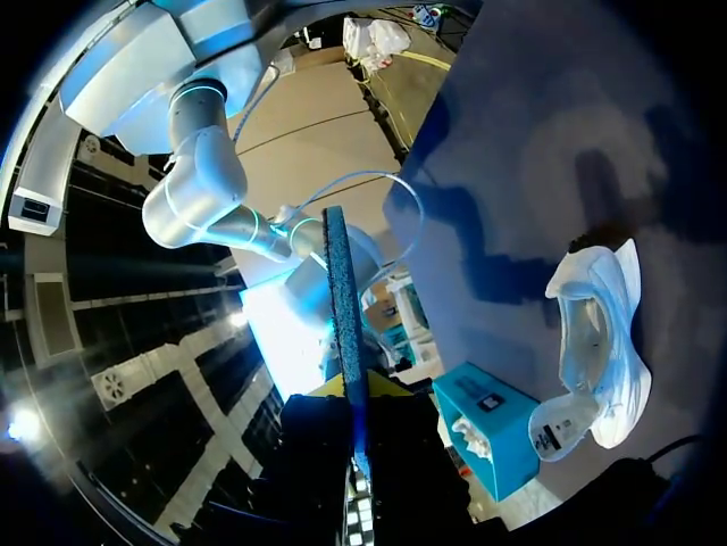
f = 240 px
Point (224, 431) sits 4.24 metres from the camera.
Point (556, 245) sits 0.25 metres from the camera.
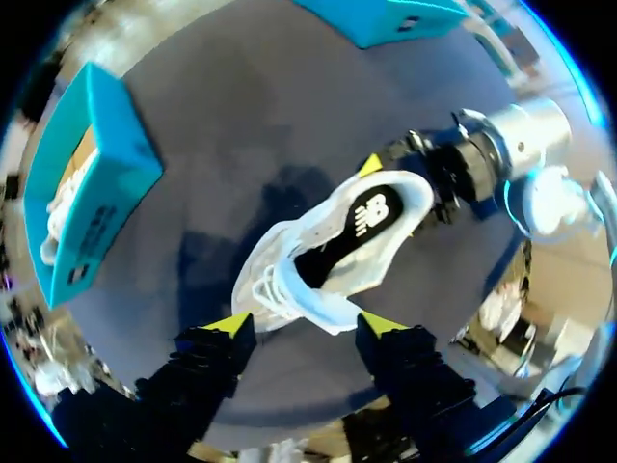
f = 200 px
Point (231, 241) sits 0.28 metres from the camera.
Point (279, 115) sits 0.26 metres from the camera.
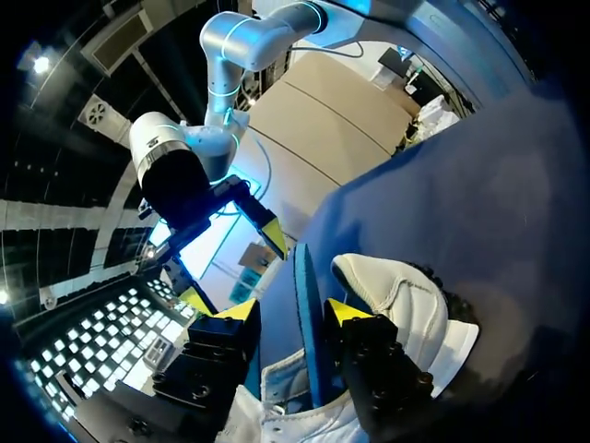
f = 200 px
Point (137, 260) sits 6.35 metres from the camera.
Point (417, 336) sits 0.08 metres from the camera.
